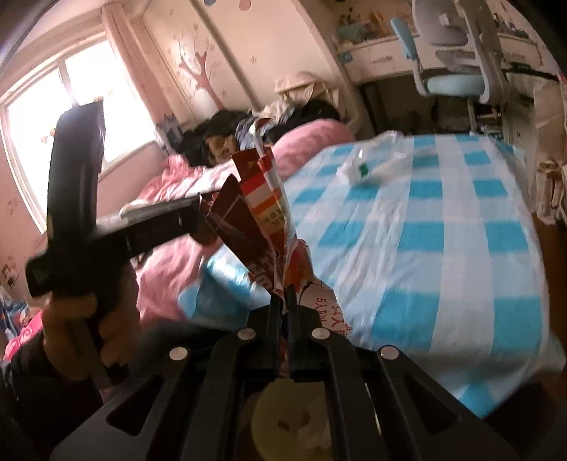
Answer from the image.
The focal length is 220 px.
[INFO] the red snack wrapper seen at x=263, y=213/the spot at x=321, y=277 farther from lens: the spot at x=321, y=277
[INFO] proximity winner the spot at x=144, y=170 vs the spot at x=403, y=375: the spot at x=403, y=375
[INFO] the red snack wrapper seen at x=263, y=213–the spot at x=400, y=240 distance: 0.189 m
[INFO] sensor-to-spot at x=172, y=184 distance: 1.166 m
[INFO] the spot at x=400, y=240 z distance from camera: 0.232 m
